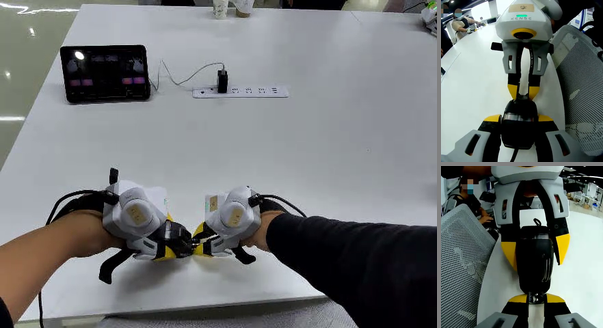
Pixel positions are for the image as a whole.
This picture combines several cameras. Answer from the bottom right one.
<question>Looking at this photo, what's the depth of the surface at (482, 295)? A rough figure will do.</question>
<answer>5 inches.</answer>
<question>how far away is the surface at (584, 221) from the surface at (482, 295)
A rough figure will do.</question>
<answer>18 inches.</answer>
<question>Along the viewing direction, how far away is the surface at (558, 193)? A rough figure will do.</question>
<answer>3 inches.</answer>
<question>Next: depth of the surface at (584, 221) minus depth of the surface at (548, 281). A rough figure will do.</question>
<answer>8 inches.</answer>
<question>distance camera the surface at (588, 303)
A rough figure will do.</question>
<answer>3 inches.</answer>
<question>In three-dimensional space, how far apart are the surface at (572, 298) and the surface at (558, 193)? A rough figure will do.</question>
<answer>6 inches.</answer>
